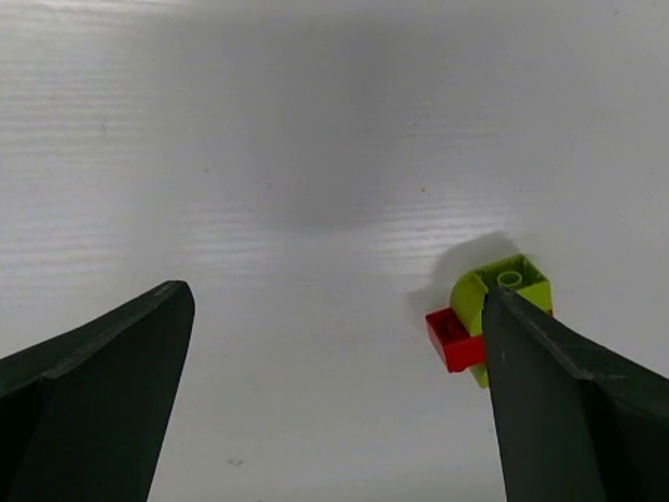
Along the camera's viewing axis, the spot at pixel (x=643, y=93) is 29.5 centimeters out.
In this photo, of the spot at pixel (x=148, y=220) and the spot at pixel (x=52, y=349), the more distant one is the spot at pixel (x=148, y=220).
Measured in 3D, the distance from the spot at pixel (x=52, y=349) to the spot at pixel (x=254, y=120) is 18.3 centimeters.
